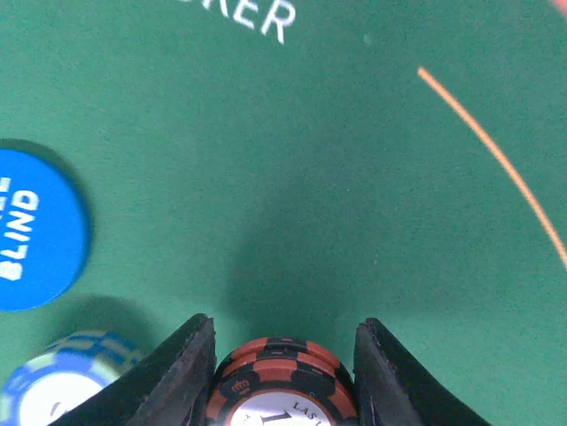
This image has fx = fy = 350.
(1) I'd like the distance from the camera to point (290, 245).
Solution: approximately 0.103 m
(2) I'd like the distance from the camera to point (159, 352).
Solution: approximately 0.066 m
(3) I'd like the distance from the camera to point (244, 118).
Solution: approximately 0.099 m
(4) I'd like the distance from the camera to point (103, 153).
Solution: approximately 0.101 m
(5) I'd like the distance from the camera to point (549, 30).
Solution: approximately 0.094 m
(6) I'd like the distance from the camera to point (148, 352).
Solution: approximately 0.108 m
